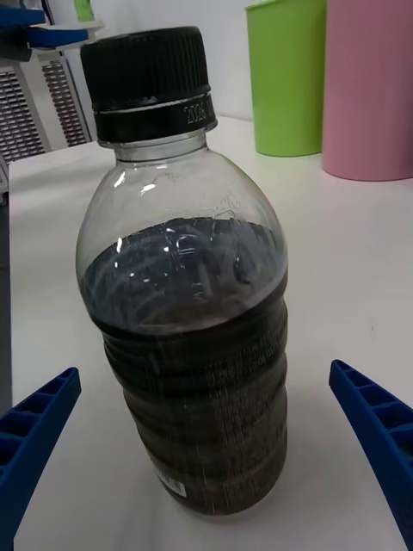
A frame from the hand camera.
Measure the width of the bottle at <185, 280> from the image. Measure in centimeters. 6.4 centimeters
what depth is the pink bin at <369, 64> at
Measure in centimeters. 38.5 centimeters
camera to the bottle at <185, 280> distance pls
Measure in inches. 3.4 inches
